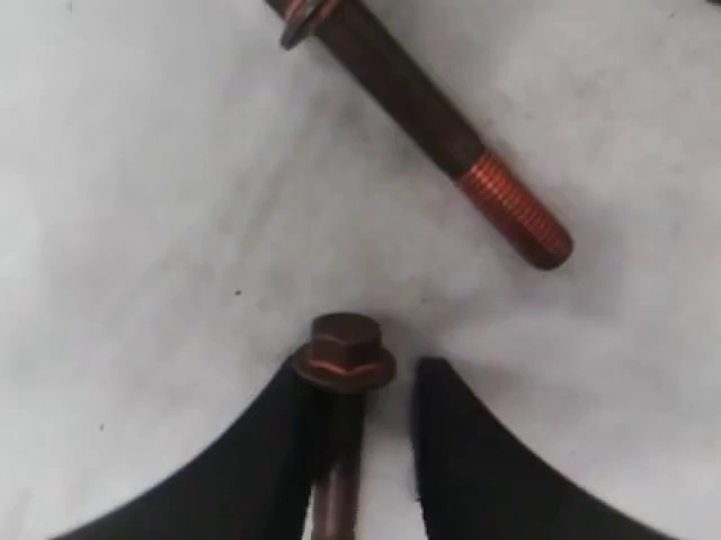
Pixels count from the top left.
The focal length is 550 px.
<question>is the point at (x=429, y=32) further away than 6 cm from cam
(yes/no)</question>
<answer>yes</answer>
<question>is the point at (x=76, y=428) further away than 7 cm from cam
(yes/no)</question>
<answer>yes</answer>
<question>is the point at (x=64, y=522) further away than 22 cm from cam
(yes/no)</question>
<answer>no</answer>
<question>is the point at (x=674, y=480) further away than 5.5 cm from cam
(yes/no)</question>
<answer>yes</answer>
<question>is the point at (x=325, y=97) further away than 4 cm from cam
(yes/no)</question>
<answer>yes</answer>
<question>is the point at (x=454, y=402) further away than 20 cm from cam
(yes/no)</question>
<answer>no</answer>
